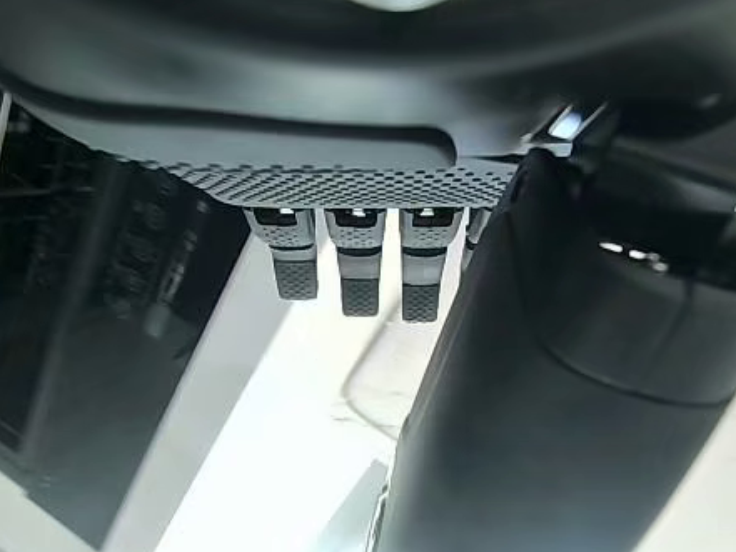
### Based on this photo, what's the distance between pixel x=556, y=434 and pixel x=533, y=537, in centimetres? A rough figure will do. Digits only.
2

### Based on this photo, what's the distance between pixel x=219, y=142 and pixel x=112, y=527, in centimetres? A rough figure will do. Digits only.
53

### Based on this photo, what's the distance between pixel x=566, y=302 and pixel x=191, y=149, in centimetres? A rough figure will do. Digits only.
5

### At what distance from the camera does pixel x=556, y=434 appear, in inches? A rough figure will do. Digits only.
3

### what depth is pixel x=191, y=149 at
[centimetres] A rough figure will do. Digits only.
7

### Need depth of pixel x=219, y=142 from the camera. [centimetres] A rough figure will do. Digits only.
7

